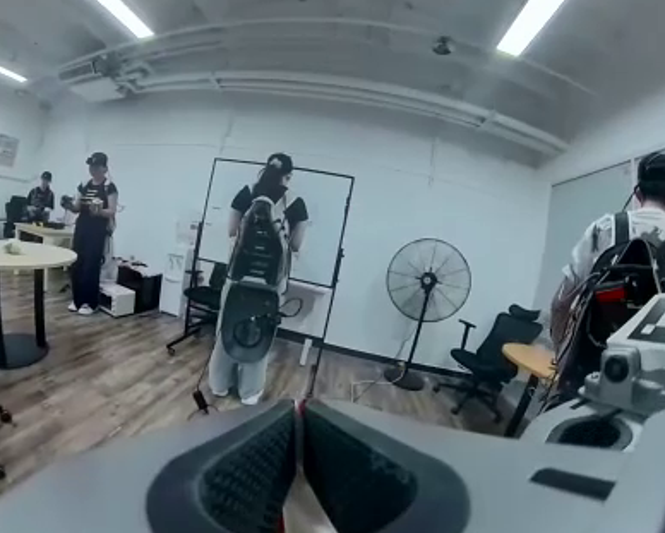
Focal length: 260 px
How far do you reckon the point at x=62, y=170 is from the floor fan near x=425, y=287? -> Approximately 5.63 meters.
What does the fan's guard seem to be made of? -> The fan's guard seems to be made of metal wire.
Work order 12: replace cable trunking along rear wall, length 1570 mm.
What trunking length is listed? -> The listed trunking length is 1570 mm.
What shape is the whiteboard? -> Roughly rectangular
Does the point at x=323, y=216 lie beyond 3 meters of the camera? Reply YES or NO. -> NO.
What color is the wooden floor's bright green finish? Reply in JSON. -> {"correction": "The floor is not bright green", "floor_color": "greyish brown"}
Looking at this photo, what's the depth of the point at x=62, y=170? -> I'd estimate 2.82 meters.
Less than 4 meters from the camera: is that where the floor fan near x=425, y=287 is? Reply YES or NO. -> YES.
